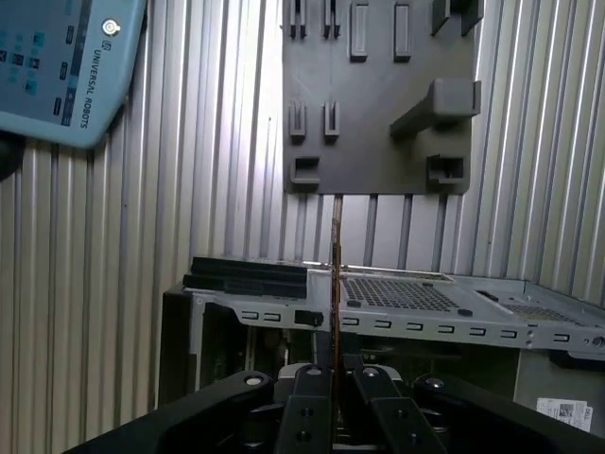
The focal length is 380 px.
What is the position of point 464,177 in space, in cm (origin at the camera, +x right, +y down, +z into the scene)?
(17.7, -5.9, 40.8)

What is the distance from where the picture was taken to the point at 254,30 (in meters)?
0.401

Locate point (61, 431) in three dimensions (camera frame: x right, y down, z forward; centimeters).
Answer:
(-28.5, 23.7, 43.7)

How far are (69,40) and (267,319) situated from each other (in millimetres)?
348

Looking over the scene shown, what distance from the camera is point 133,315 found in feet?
1.390

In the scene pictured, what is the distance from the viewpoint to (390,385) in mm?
112

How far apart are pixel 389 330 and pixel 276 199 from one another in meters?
0.210

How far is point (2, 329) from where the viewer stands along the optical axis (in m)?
0.426

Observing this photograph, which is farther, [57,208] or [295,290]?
[57,208]

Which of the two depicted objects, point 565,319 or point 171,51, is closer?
point 565,319

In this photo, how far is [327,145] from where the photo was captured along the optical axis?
0.405m

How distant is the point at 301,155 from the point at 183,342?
8.14 inches

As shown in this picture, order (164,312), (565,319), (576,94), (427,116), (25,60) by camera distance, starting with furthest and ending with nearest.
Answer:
(576,94), (25,60), (565,319), (427,116), (164,312)

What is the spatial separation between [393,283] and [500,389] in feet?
0.391

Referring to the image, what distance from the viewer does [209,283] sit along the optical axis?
0.269 m

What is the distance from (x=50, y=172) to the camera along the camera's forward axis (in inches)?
16.18

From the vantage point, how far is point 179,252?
41.8 centimetres

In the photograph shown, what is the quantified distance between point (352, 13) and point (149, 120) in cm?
24.5

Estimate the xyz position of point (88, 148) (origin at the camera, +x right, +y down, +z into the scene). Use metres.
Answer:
(-0.222, -0.086, 0.383)

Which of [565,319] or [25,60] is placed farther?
[25,60]

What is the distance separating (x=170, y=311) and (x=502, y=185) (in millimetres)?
370

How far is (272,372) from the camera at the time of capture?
40.4 centimetres

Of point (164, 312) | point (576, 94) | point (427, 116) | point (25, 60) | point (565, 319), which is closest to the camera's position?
point (164, 312)
